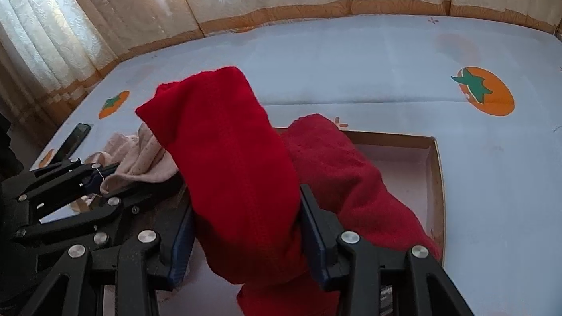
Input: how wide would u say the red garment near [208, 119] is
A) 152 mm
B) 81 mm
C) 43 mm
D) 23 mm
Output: C
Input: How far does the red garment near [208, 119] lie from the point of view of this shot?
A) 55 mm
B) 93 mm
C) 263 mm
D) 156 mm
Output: B
